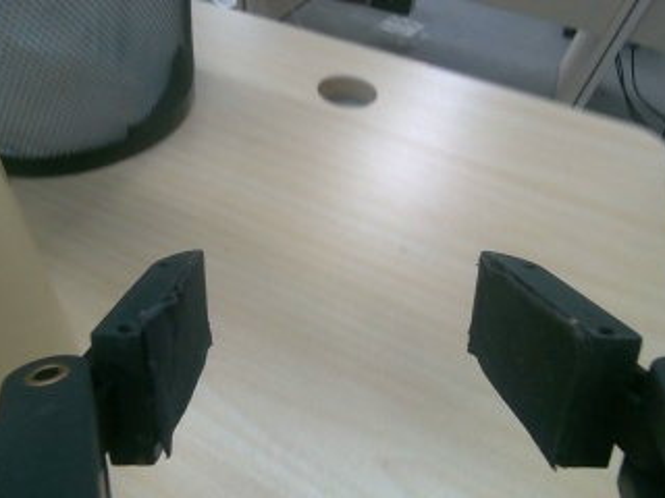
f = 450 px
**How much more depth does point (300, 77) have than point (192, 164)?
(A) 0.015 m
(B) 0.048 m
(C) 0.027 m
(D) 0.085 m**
D

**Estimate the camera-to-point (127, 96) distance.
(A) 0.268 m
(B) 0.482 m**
A

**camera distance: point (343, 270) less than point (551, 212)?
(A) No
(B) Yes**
B

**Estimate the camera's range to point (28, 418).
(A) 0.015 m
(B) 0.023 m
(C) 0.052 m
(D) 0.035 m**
C

